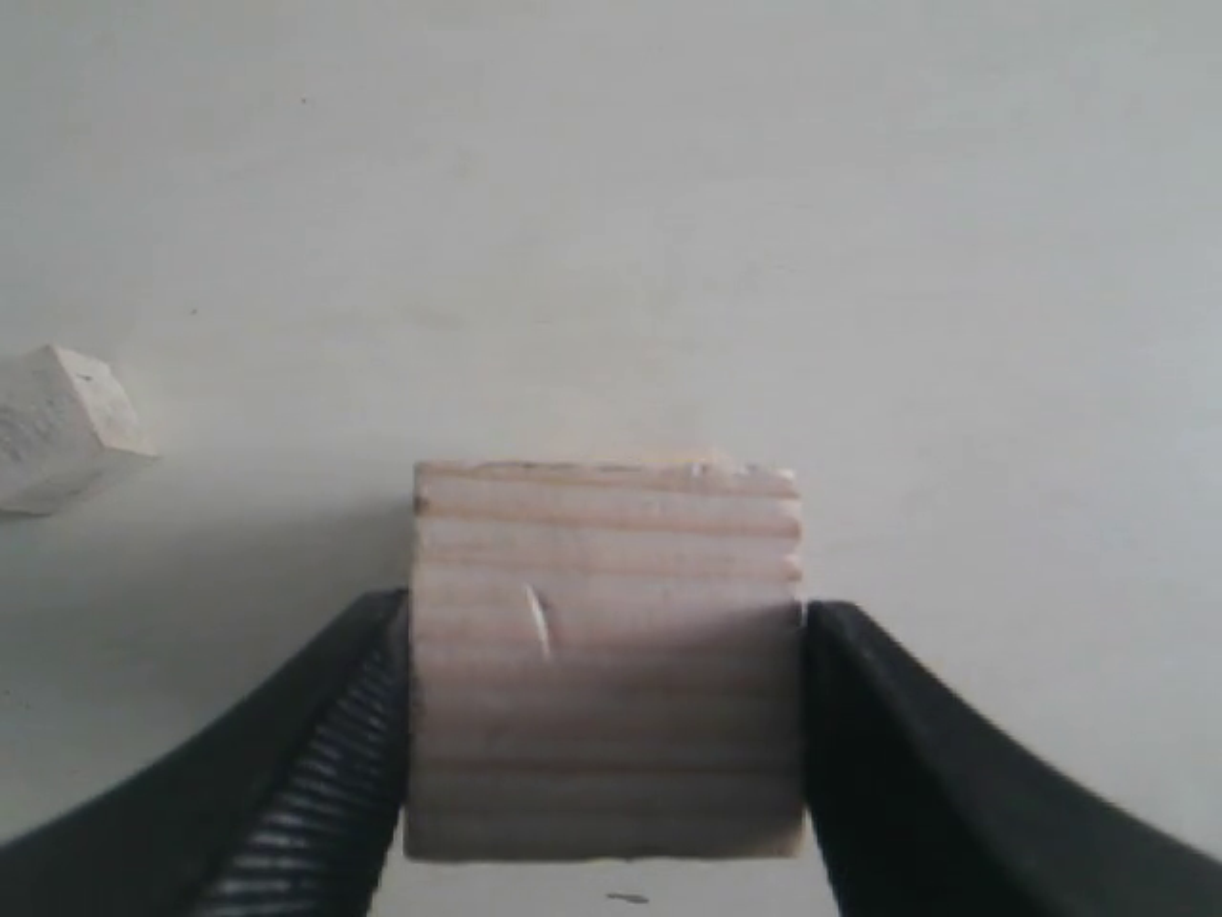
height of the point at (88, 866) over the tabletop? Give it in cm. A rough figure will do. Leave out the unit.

27

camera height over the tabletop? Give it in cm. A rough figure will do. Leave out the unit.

34

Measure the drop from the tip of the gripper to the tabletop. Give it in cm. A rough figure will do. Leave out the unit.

21

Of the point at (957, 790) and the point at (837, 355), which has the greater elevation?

point at (957, 790)

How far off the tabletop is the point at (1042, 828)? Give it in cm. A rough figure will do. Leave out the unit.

27

